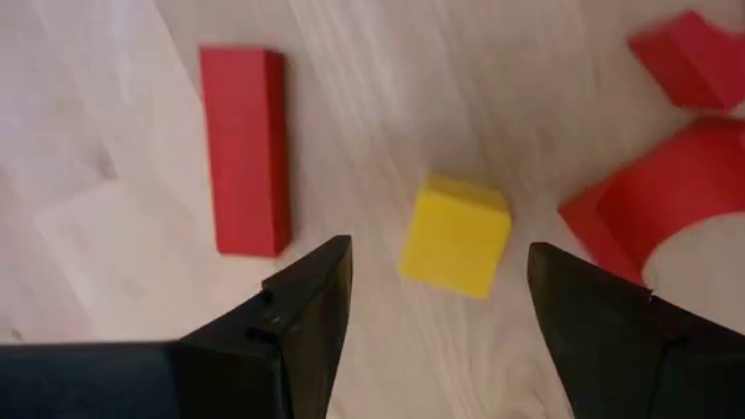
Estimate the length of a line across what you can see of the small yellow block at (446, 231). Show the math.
Physical size ≈ 3.0 cm
Edges: (412, 222), (505, 248)
Size in pixels = √((505 − 412)² + (248 − 222)²) = 97 px
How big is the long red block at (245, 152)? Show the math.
Physical size ≈ 7.3 cm
Edges: (241, 47), (249, 254)
Size in pixels = √((249 − 241)² + (254 − 47)²) = 207 px
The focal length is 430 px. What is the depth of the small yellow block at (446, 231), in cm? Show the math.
Distance = focal length × physical size / size in pixels = 430 × 3.0 / 97 = 13.3 cm
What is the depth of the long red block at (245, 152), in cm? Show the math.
Distance = focal length × physical size / size in pixels = 430 × 7.3 / 207 = 15.2 cm
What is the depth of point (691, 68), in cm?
11.7
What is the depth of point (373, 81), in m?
0.153
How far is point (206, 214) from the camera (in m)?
0.171
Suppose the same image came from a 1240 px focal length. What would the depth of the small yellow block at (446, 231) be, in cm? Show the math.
Distance = focal length × physical size / size in pixels = 1240 × 3.0 / 97 = 38.4 cm
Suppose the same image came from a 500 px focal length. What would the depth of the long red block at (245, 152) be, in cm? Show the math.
Distance = focal length × physical size / size in pixels = 500 × 7.3 / 207 = 17.6 cm
